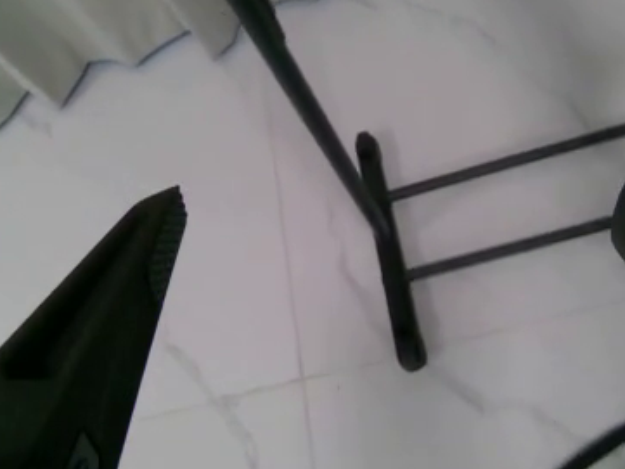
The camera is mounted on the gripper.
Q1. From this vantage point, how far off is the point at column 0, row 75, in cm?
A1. approximately 125.9 cm

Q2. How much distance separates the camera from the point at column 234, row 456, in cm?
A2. approximately 83.9 cm

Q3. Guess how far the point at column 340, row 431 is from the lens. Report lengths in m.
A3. approximately 0.801 m

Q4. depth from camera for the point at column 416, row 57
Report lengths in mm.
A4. approximately 1020 mm

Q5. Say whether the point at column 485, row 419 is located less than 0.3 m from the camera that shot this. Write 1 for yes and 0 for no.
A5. 0

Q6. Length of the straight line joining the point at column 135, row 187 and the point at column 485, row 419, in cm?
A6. approximately 76.2 cm

